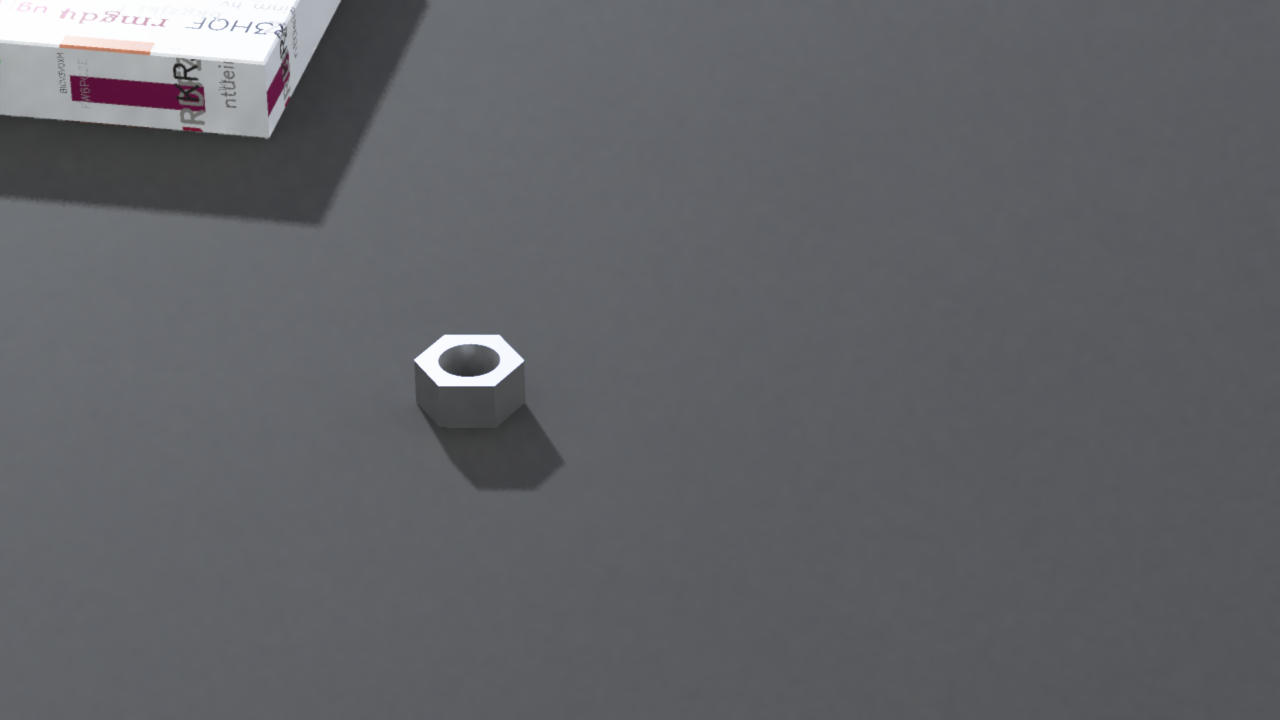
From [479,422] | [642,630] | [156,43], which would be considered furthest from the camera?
[156,43]

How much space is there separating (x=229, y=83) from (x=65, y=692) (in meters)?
0.279

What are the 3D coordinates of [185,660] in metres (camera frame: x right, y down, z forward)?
(-0.113, 0.075, 1.175)

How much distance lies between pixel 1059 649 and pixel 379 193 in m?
0.291

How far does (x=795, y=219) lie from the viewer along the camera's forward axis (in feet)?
4.443

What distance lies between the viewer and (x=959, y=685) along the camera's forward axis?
116.3 centimetres

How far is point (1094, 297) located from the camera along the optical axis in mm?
1316

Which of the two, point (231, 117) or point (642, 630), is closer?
point (642, 630)

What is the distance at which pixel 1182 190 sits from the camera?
53.77 inches

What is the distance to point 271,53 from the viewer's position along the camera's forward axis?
138.9 cm

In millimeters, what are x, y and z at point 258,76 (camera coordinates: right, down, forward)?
(-112, -83, 1386)

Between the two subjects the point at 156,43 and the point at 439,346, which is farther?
the point at 156,43

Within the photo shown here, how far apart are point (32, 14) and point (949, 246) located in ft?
0.943

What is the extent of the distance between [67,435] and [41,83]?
6.86 inches

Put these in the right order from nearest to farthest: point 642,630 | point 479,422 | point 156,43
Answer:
point 642,630 → point 479,422 → point 156,43

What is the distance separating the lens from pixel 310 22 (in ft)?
4.701

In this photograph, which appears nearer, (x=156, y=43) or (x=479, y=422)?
(x=479, y=422)

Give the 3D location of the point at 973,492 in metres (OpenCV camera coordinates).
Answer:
(0.087, 0.035, 1.235)

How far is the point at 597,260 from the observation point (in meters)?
1.336

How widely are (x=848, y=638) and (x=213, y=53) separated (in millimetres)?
317

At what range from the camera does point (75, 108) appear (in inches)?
55.26

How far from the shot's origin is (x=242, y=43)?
1.393 metres
